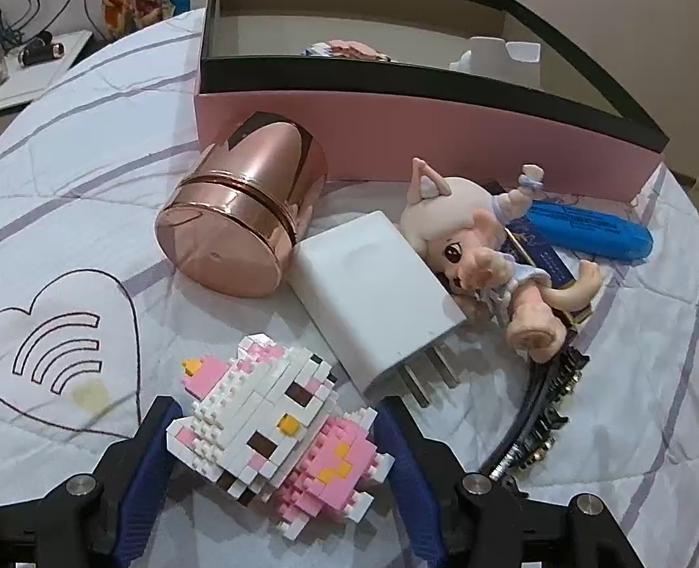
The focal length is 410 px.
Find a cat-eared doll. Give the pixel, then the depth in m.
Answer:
[477,262], 0.122 m

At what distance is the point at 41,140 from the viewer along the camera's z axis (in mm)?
163

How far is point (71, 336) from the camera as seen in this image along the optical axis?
0.113 metres

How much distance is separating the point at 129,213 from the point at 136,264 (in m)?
0.027

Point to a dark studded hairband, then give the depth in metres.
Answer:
(543, 407), 0.128 metres

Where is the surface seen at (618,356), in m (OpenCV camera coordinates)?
(0.130, 0.032, 0.161)

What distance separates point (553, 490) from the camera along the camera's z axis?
4.73 inches

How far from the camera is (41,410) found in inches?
3.83

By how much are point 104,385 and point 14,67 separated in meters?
1.136

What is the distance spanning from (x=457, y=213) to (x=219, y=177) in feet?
0.256

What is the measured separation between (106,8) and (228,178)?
108.5 cm

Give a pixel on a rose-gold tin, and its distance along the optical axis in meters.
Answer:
[245, 209], 0.112 meters

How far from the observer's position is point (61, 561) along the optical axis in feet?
0.142

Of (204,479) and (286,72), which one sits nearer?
(204,479)

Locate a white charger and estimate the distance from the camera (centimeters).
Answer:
[371,295], 12.5 centimeters

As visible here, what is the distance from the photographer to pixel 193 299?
13.3 centimetres

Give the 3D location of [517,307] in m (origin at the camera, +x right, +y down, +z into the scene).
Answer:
(0.054, 0.007, 0.123)

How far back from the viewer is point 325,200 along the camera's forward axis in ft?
0.564

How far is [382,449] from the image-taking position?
10.8 centimetres

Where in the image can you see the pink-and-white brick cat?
(278, 427)

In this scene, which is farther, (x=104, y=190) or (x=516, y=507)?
(x=104, y=190)

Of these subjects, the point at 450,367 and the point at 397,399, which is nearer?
the point at 397,399
